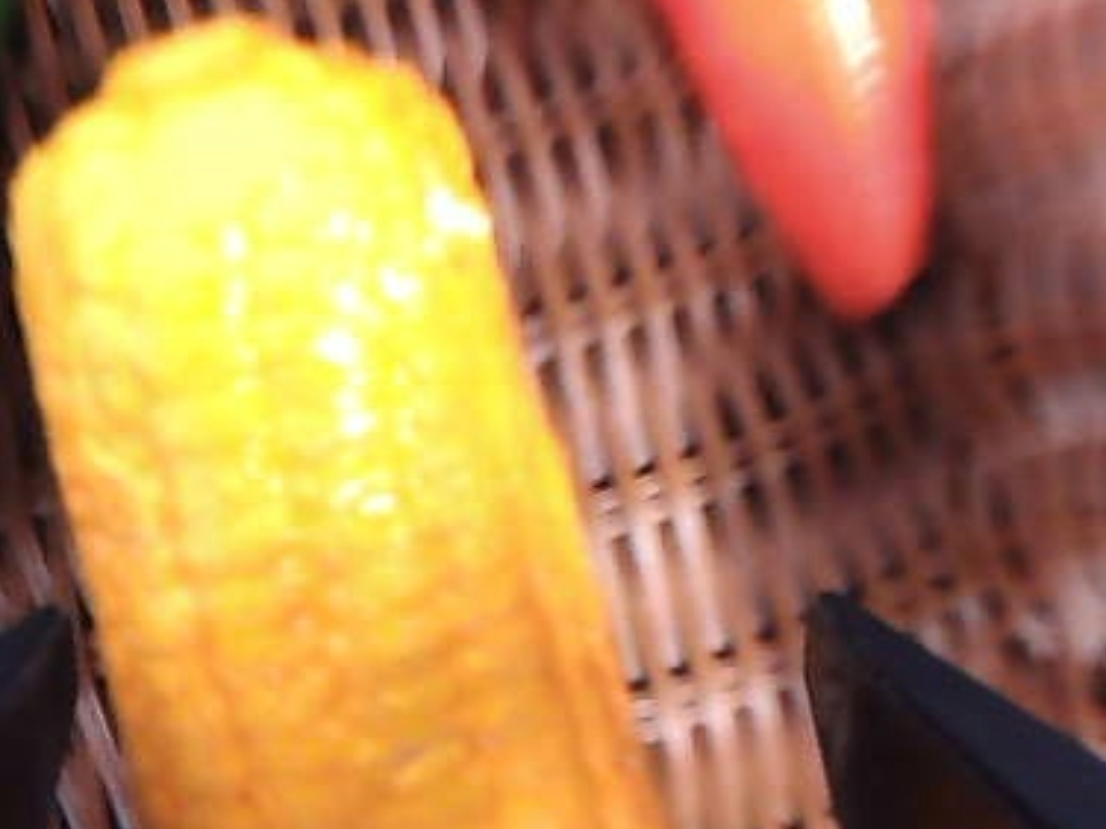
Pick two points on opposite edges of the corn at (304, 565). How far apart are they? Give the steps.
Real size ≈ 4.5 cm
Edges: (97, 626), (574, 487)
Size in pixels = √((574 - 97)² + (626 - 487)²) = 497 px
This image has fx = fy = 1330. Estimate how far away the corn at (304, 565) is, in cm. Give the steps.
Distance from the camera = focal length × real size / size in pixels = 1330 × 4.5 / 497 = 12.0 cm
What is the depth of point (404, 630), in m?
0.110
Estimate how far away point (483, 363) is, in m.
0.119
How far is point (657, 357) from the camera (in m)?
0.159
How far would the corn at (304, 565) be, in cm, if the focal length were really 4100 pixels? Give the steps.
Distance from the camera = focal length × real size / size in pixels = 4100 × 4.5 / 497 = 37.1 cm
